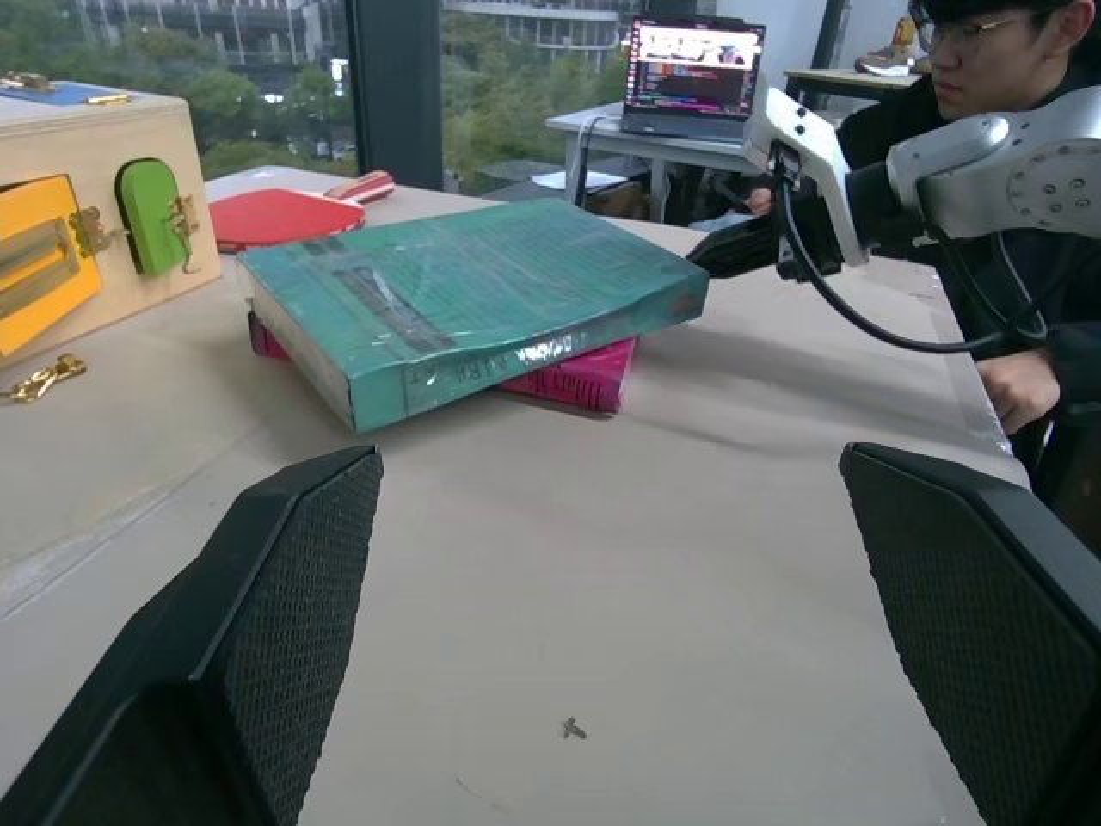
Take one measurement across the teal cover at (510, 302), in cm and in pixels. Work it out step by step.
True span ≈ 23.5 cm
Edge pixels: (284, 345), (696, 267)
Apparent span = √((696 - 284)² + (345 - 267)²) = 419 px
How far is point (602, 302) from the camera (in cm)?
36.8
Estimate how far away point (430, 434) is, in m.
0.346
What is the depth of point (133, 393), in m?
0.363
